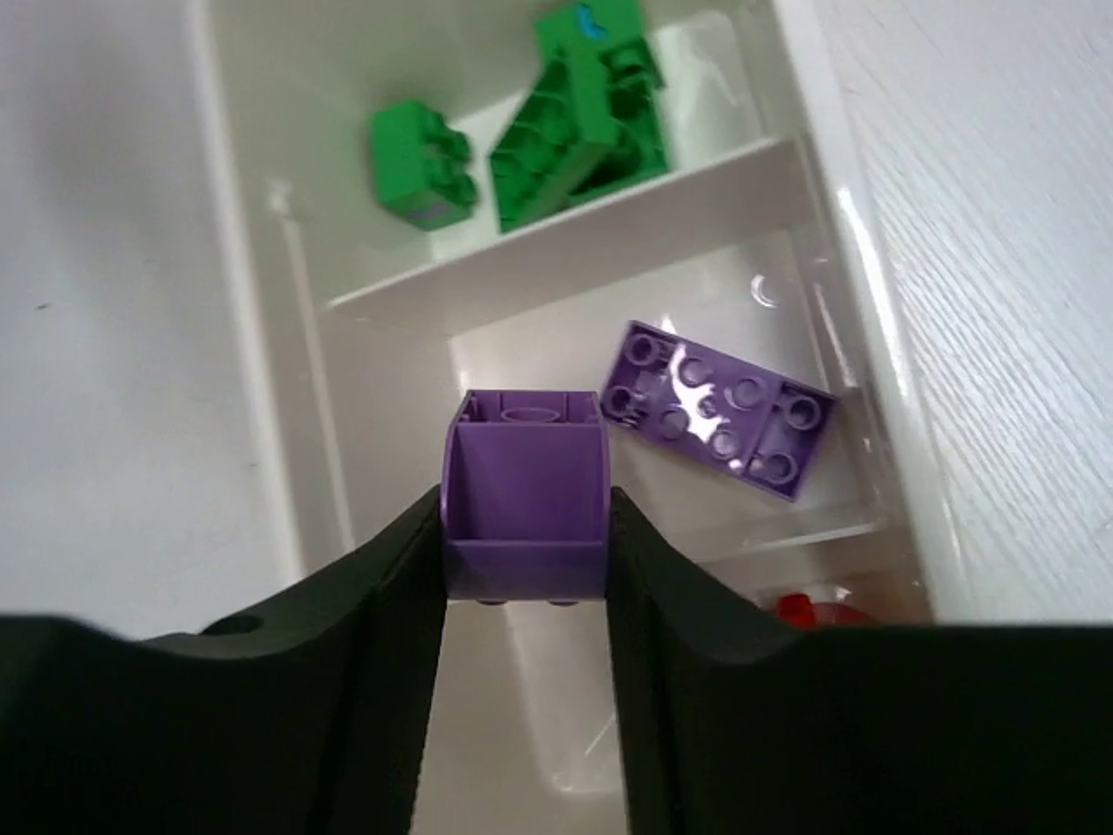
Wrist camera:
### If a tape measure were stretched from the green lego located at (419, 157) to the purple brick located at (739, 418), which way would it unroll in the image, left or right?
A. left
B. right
B. right

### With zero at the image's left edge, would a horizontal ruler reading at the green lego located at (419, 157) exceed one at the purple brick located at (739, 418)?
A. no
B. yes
A. no

